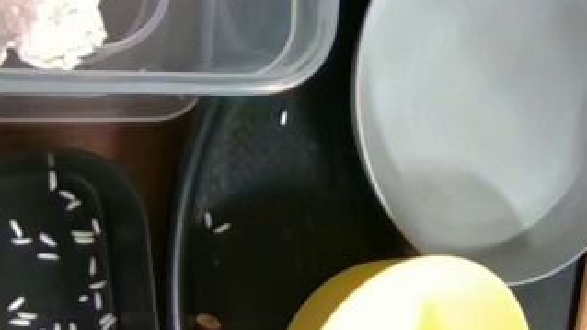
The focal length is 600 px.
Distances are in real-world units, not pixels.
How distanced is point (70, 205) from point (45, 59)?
0.186 ft

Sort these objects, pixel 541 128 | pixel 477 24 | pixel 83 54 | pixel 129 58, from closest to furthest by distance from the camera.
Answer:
pixel 83 54 → pixel 129 58 → pixel 477 24 → pixel 541 128

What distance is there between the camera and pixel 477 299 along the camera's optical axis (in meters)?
0.26

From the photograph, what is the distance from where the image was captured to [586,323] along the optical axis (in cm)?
32.9

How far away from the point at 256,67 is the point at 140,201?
7.4 centimetres

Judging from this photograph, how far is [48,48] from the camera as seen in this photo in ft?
0.64

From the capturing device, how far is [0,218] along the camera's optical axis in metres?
0.22

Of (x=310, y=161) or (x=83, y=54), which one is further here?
(x=310, y=161)

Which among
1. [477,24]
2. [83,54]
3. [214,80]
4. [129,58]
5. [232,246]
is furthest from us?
[477,24]

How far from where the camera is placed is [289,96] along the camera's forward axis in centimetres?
25.7

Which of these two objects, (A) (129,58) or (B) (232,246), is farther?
(B) (232,246)

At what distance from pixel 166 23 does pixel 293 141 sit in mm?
69

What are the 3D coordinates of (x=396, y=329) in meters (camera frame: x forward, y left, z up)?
(0.280, -0.050, -0.079)

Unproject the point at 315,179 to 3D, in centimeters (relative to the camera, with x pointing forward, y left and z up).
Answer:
(26.5, -1.0, -0.7)

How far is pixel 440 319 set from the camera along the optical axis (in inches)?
11.17

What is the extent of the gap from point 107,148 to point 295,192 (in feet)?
0.26

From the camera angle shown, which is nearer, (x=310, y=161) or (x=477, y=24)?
(x=310, y=161)

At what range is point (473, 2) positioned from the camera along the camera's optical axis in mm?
292

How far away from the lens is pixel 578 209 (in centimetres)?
31.8

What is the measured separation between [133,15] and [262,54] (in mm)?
85

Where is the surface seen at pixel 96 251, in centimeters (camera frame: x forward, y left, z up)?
(23.2, 7.4, -3.3)

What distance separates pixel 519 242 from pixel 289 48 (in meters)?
0.21

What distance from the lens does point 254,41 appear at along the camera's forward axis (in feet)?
0.60
